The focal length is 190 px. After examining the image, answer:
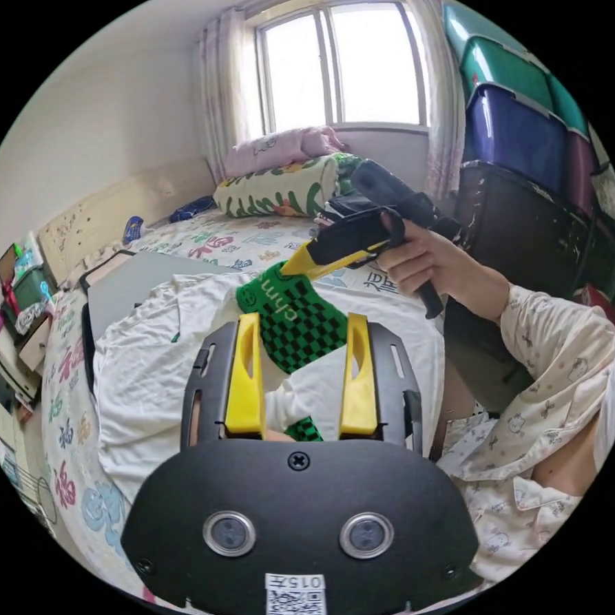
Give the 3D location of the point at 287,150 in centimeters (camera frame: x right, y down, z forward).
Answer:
(-13.0, -103.4, 102.5)

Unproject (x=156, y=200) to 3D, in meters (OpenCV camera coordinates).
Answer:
(-1.871, -1.342, 1.740)

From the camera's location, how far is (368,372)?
0.080 meters

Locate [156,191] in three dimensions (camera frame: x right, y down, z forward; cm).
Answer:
(-186.9, -144.4, 170.0)

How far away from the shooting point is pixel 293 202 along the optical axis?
42.86 inches

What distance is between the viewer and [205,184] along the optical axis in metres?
2.193

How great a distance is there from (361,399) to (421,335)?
388mm

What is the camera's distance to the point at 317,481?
0.039m

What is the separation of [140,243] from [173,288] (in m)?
1.484

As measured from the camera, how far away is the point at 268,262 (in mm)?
695

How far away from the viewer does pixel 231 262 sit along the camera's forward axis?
2.411ft

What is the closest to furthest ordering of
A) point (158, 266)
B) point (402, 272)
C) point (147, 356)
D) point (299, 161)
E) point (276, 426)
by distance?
point (402, 272), point (276, 426), point (147, 356), point (158, 266), point (299, 161)

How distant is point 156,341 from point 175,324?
7.0cm

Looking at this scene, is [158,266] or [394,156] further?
[394,156]

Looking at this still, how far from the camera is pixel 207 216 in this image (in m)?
1.646

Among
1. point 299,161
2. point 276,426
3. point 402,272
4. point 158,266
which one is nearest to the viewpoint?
point 402,272

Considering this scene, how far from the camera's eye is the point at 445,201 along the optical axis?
105.6 cm

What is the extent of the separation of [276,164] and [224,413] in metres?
1.496

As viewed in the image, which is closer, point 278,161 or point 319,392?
point 319,392

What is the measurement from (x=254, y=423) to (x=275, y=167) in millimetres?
1504

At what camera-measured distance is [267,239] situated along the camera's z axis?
35.31 inches

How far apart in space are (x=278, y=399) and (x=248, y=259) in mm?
588

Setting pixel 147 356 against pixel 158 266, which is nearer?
pixel 147 356
